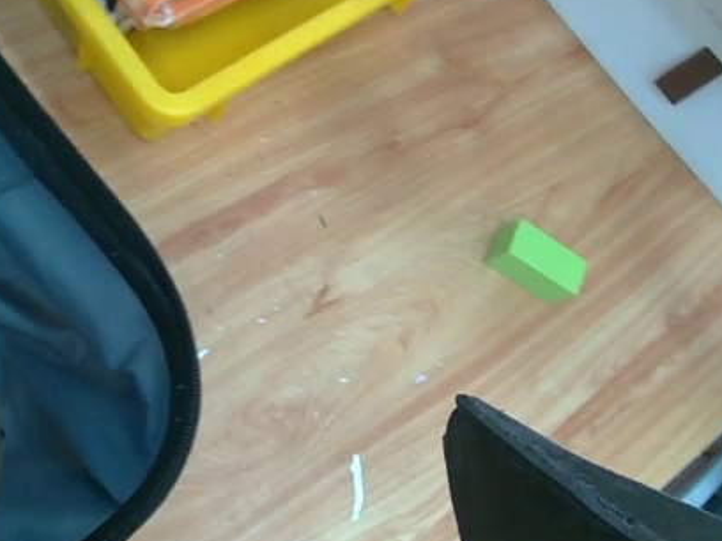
[INFO] the small green block located at (x=533, y=260) depth from viewpoint: 46 cm.
[INFO] pixel (x=583, y=319) depth from viewpoint: 50 cm.
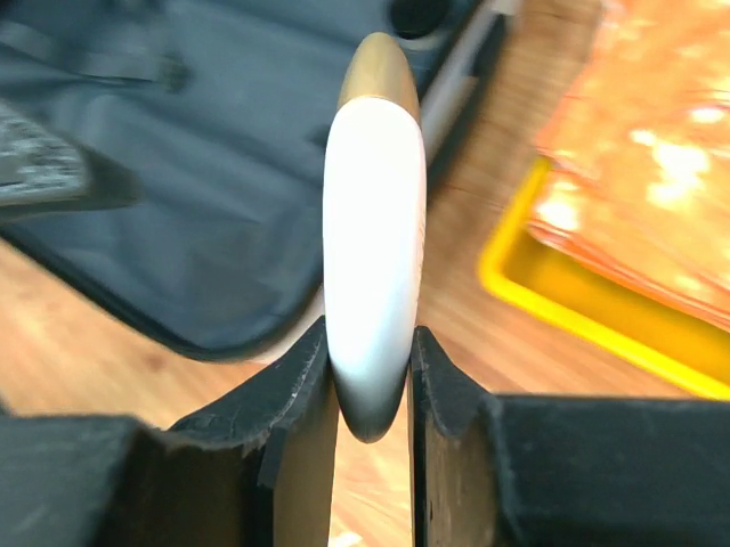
[INFO] the tan cap located at (x=380, y=73) depth from viewpoint: 11 cm.
[INFO] pixel (x=54, y=271) depth from viewpoint: 32 cm.
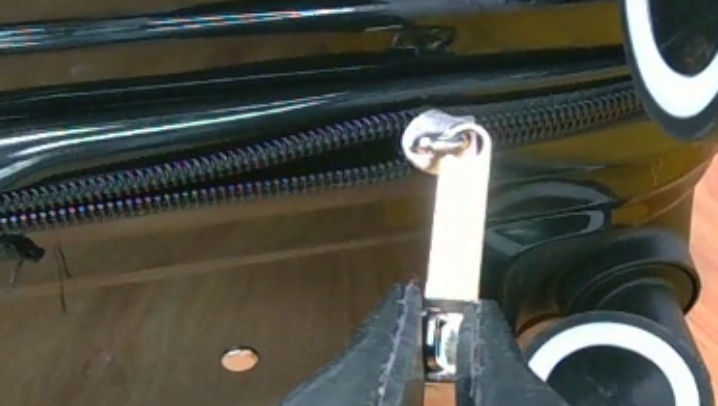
[INFO] the zipper track located at (x=151, y=186) depth from viewpoint: 20 cm.
[INFO] pixel (x=138, y=109) depth from viewpoint: 19 cm.
